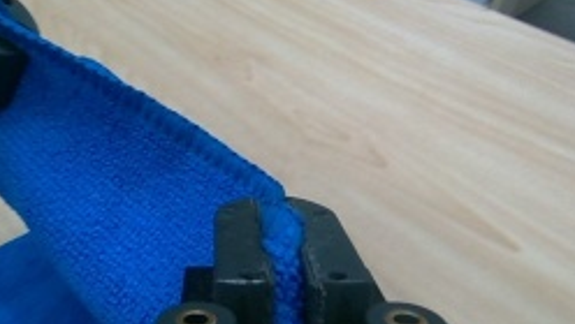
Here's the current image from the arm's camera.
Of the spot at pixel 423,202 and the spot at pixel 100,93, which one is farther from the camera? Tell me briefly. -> The spot at pixel 423,202, it's more distant.
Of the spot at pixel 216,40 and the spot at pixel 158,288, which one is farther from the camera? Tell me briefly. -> The spot at pixel 216,40, it's more distant.
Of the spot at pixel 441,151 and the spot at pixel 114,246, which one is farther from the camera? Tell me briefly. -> The spot at pixel 441,151, it's more distant.
